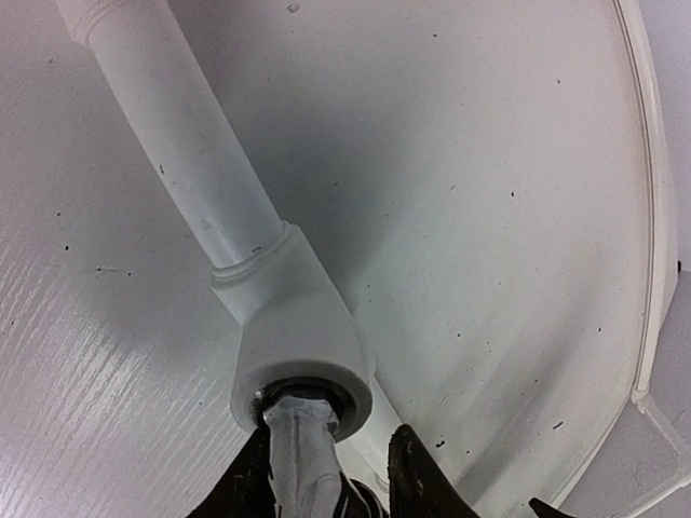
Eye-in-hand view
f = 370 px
Operator: Do you think the surface at column 137, row 241 or the surface at column 450, row 493 is closer to the camera?
Robot: The surface at column 450, row 493.
Operator: Depth check: which is nearer the camera, the surface at column 68, row 202 or the surface at column 549, row 404?
Robot: The surface at column 68, row 202.
Operator: Tell me the distance between the camera and the surface at column 531, row 303. (in millimeters)
Robot: 228 mm.
Operator: please estimate depth for the surface at column 200, row 487
(in millimeters)
Robot: 142 mm.
Operator: Please tell me the depth of the surface at column 398, row 304 as seen from the camera. (in millimeters)
Robot: 171 mm.
